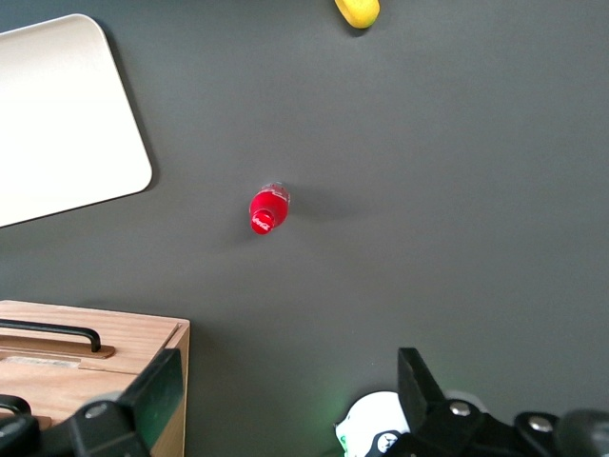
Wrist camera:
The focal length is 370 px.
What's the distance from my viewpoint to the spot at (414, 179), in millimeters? Maybe 605 mm.
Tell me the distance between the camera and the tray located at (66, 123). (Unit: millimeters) The tray located at (66, 123) sits about 565 mm away.
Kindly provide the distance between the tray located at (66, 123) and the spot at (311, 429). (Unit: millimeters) ~698 mm
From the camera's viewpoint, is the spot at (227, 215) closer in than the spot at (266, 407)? yes
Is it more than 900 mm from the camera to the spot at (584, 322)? no
